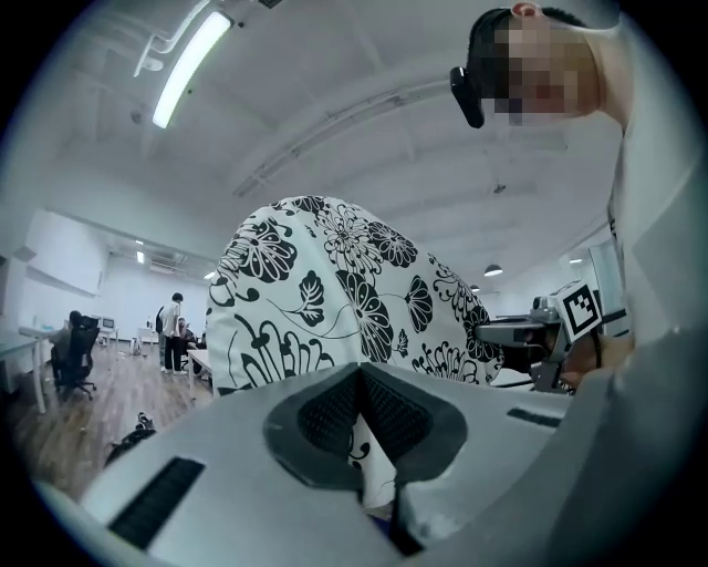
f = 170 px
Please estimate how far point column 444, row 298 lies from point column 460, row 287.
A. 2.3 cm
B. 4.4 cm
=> B.
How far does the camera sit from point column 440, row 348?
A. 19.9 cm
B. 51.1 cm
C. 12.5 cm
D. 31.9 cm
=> A.
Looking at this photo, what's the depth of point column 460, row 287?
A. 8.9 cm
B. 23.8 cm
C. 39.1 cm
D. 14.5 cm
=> B.
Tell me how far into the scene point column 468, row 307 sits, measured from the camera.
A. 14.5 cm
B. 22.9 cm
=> B.
